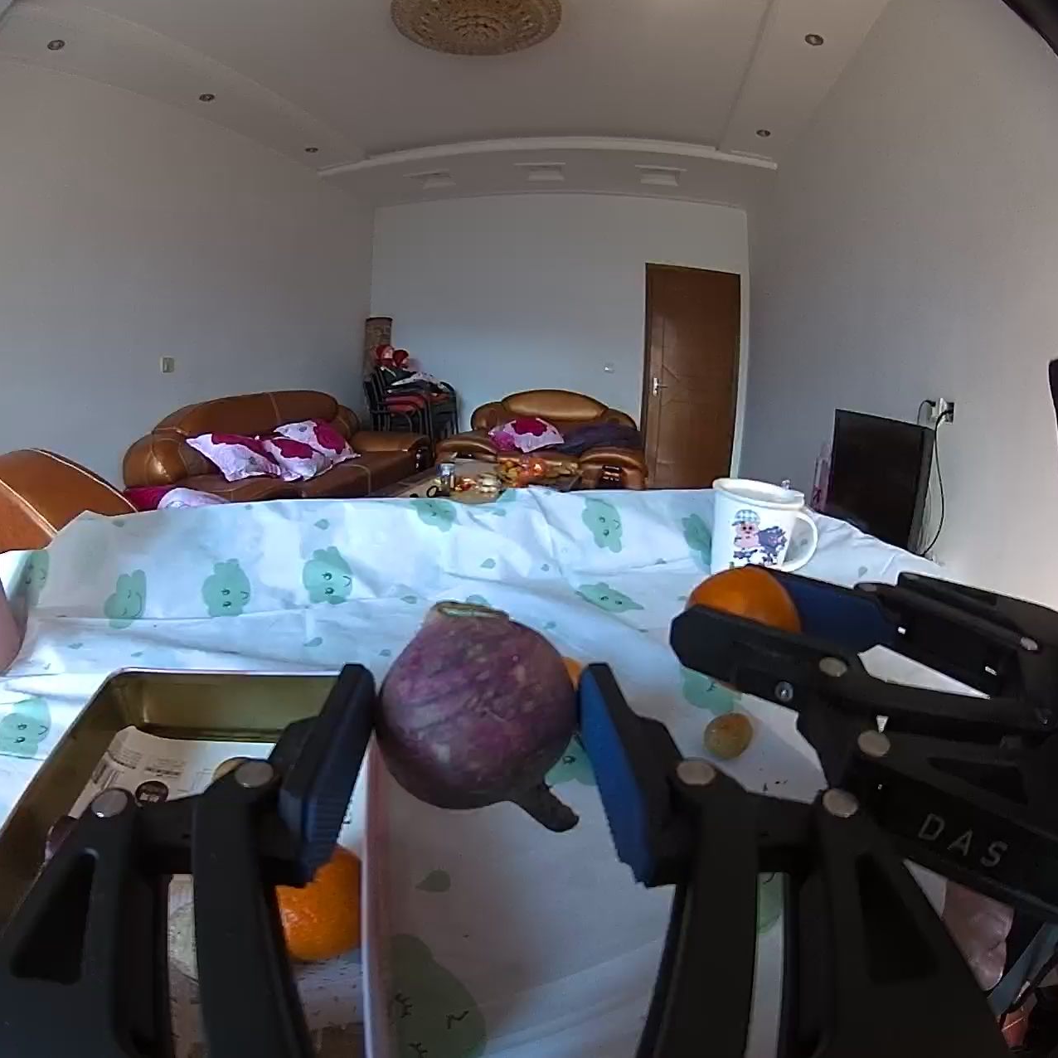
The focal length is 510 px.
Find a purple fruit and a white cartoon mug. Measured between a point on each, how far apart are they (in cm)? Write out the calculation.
Purple fruit: pixel (478, 700), depth: about 10.1 cm
White cartoon mug: pixel (759, 516), depth: about 42.4 cm
Offset in the image plane: about 27.3 cm
Depth offset = 42.4 - 10.1 = 32.3 cm
Total distance = sqrt(offset in the image plane^2 + depth offset^2) = sqrt(27.3^2 + 32.3^2) = 42.3 cm
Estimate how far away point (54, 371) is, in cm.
169.6
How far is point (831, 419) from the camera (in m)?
2.369
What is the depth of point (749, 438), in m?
3.851
